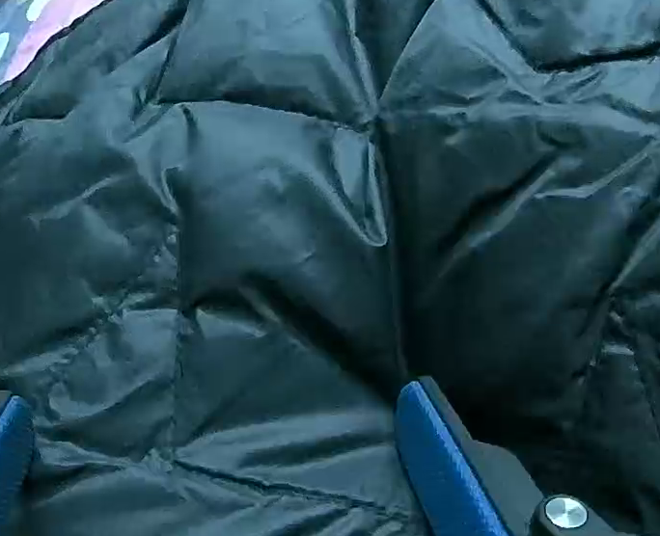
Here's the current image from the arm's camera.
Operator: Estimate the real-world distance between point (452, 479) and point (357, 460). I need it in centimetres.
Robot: approx. 2.3 cm
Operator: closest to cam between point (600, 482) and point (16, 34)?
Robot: point (600, 482)
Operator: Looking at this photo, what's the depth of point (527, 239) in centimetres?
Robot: approx. 11.5 cm
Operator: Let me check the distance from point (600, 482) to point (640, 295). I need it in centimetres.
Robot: approx. 3.7 cm
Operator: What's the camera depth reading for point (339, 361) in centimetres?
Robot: approx. 12.6 cm
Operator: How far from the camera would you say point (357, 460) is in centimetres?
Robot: approx. 11.2 cm
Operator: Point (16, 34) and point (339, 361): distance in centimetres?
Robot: approx. 53.7 cm
